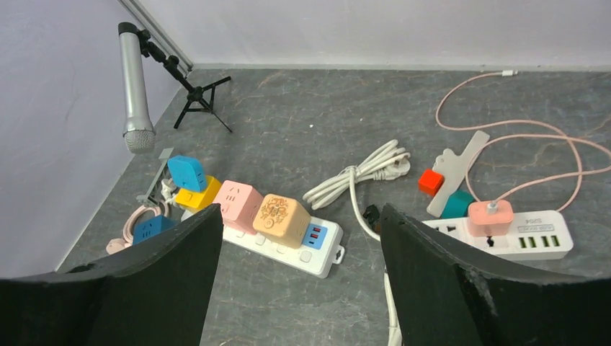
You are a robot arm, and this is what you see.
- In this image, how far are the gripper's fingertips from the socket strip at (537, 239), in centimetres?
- About 34 centimeters.
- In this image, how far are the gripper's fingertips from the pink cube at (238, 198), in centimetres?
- About 33 centimeters.
